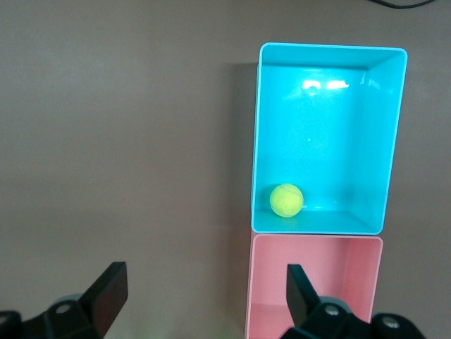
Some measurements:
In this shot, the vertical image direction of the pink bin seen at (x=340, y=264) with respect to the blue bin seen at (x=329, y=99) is down.
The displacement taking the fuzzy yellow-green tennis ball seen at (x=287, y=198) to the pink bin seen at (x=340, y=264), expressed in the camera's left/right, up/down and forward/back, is 13.7 cm right, 15.6 cm down and 7.4 cm forward.
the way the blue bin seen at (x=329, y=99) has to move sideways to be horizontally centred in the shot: left.
